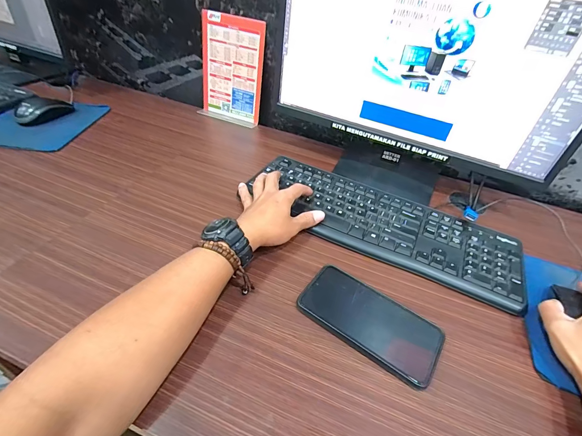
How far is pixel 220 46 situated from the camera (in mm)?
685

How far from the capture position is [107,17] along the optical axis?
0.769 metres

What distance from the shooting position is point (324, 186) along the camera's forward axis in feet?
1.747

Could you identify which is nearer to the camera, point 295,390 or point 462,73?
point 295,390

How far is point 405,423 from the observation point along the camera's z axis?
284 millimetres

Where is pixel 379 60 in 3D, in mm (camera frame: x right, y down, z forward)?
(144, -255, 491)

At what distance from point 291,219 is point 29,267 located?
328 millimetres

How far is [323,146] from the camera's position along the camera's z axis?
29.03 inches

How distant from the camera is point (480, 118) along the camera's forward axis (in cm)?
47.2

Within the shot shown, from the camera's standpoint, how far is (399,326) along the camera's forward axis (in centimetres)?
34.4

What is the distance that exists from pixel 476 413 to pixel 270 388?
0.206 meters

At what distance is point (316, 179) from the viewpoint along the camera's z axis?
1.790 feet

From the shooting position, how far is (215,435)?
26.8 cm

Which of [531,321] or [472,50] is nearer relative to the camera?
[531,321]

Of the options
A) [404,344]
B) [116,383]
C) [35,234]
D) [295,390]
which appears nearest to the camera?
[116,383]

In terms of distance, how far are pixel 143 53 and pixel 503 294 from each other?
3.071ft

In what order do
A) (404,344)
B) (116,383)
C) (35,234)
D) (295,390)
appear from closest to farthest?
1. (116,383)
2. (295,390)
3. (404,344)
4. (35,234)

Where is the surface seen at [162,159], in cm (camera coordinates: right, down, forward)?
(-24.5, -11.3, 59.2)

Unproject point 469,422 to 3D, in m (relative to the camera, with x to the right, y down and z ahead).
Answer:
(0.174, 0.199, 0.290)

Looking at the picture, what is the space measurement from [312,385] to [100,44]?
3.210ft

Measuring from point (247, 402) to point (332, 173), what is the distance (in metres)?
0.397

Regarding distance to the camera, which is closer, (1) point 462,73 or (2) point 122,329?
(2) point 122,329

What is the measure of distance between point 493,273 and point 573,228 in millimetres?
308
